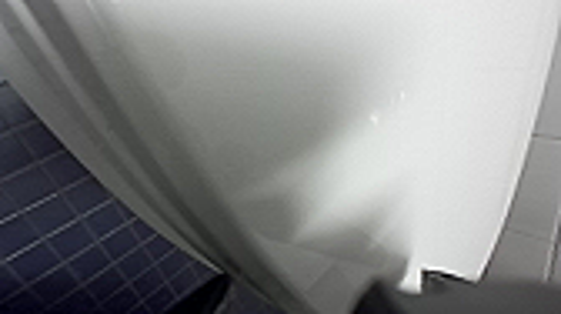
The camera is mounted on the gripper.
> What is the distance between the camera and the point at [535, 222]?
0.412 m
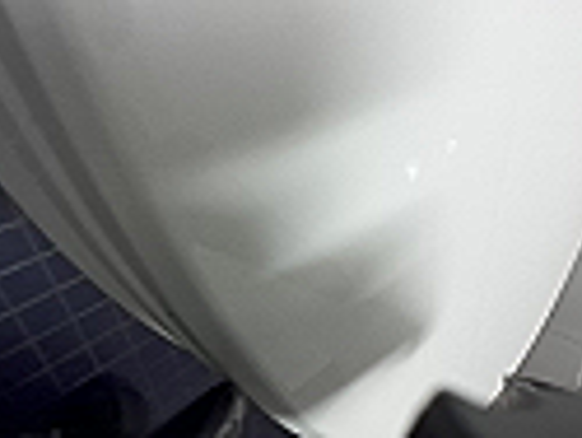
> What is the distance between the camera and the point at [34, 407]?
0.559 m
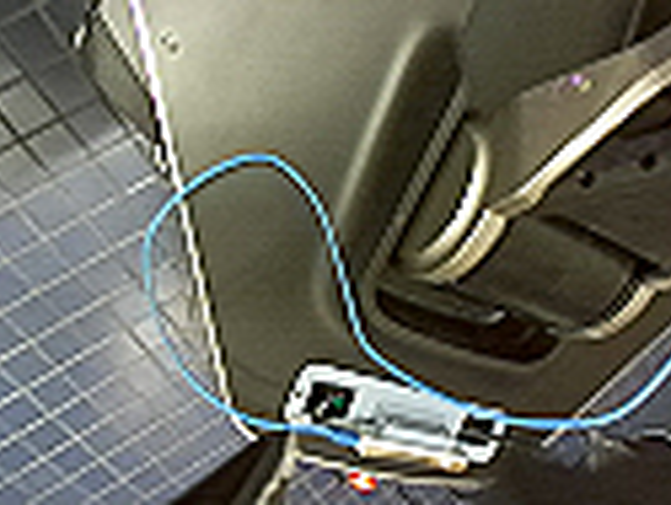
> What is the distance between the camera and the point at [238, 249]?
0.338 m
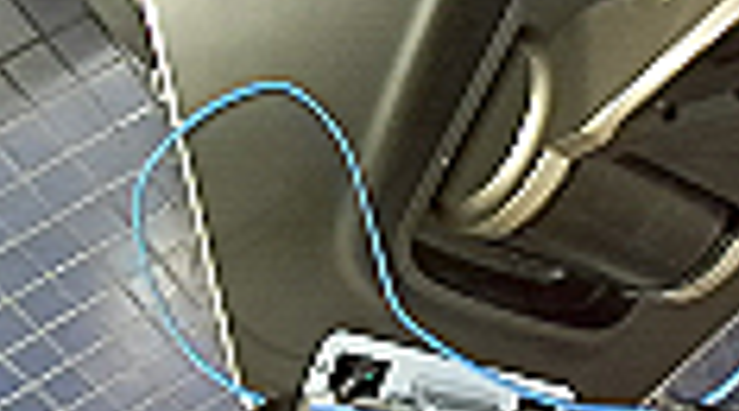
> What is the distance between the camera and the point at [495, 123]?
0.311 m
